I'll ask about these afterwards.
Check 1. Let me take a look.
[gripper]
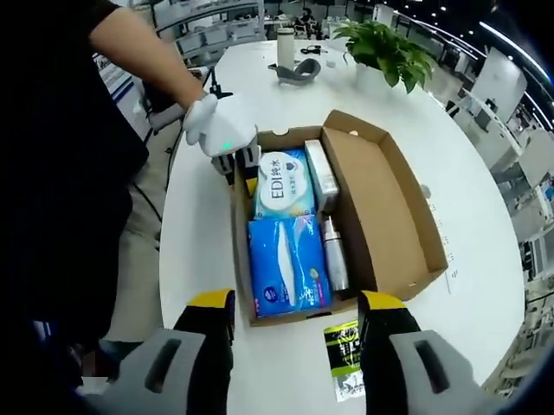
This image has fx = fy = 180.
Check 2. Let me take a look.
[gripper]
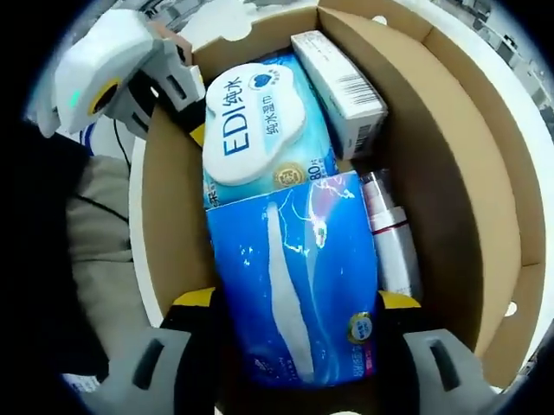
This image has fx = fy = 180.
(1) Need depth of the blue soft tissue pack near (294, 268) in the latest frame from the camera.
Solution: 8.1 centimeters
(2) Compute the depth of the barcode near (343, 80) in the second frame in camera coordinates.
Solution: 8.9 centimeters
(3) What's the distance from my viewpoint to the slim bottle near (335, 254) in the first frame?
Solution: 26.2 centimeters
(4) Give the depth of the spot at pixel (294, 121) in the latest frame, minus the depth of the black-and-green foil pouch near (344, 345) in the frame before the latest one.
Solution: -12.5 centimeters
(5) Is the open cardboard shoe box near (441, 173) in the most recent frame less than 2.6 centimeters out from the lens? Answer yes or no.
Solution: no
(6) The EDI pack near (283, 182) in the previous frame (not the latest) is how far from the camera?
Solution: 28.0 centimeters
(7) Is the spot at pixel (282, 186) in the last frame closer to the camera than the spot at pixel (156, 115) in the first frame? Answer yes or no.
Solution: yes
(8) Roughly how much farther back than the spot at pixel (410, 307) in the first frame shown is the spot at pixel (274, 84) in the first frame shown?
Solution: 30.6 centimeters
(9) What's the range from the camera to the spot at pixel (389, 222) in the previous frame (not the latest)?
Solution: 24.9 centimeters
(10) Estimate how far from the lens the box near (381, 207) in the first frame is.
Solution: 25.5 centimeters
